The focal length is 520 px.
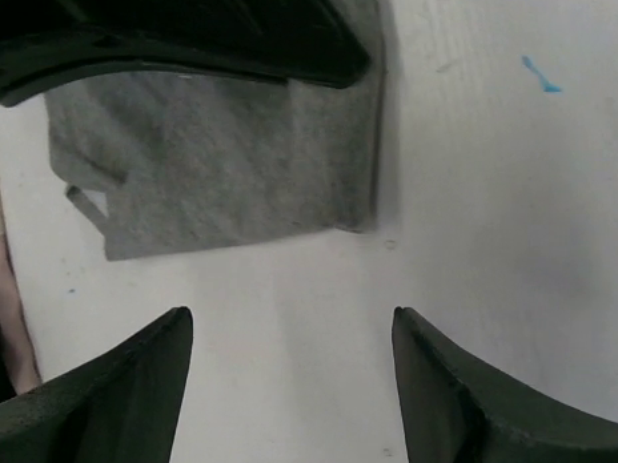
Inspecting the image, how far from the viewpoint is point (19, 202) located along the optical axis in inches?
12.17

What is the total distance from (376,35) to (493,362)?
12.7 centimetres

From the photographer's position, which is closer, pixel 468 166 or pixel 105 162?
pixel 468 166

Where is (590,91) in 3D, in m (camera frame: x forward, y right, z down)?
(0.159, 0.088, -0.044)

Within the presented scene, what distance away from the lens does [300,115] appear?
18.0 cm

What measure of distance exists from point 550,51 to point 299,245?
0.12 meters

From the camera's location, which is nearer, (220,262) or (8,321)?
(220,262)

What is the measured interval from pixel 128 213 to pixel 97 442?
186 millimetres

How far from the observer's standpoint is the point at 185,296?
0.26 metres

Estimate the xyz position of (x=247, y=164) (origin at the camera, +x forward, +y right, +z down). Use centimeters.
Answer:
(21.5, -2.5, -2.8)

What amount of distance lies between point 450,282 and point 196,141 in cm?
12.2

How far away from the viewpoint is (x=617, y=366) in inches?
6.73

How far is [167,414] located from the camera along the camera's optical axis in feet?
0.40

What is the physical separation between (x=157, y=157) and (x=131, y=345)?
14.4 centimetres

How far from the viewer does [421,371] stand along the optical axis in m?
0.11

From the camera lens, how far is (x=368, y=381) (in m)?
0.22

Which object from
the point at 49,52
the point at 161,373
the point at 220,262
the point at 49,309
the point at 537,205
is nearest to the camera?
the point at 161,373

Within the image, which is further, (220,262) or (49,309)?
(49,309)

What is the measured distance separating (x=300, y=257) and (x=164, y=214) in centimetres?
6.8

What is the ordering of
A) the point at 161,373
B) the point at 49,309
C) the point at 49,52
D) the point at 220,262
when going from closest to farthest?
1. the point at 161,373
2. the point at 49,52
3. the point at 220,262
4. the point at 49,309

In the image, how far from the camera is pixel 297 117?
0.596ft

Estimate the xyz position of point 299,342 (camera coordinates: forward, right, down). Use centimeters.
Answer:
(23.2, -0.4, 5.0)

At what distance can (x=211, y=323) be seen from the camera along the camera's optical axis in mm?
255
